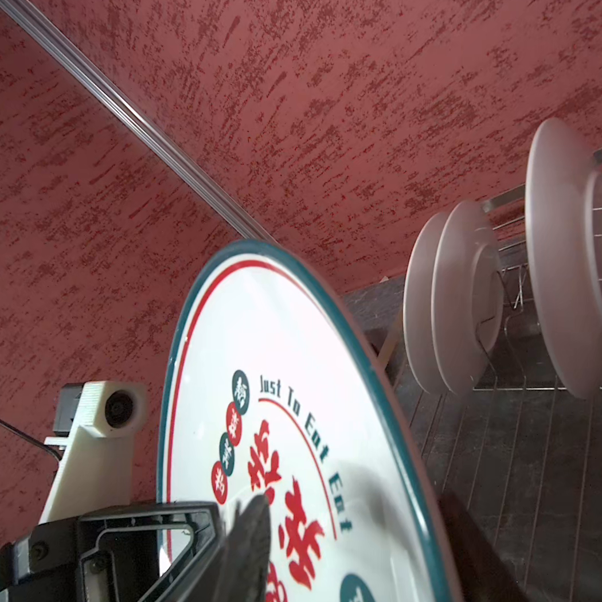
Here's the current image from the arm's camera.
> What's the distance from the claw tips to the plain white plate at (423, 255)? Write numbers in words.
twenty-eight centimetres
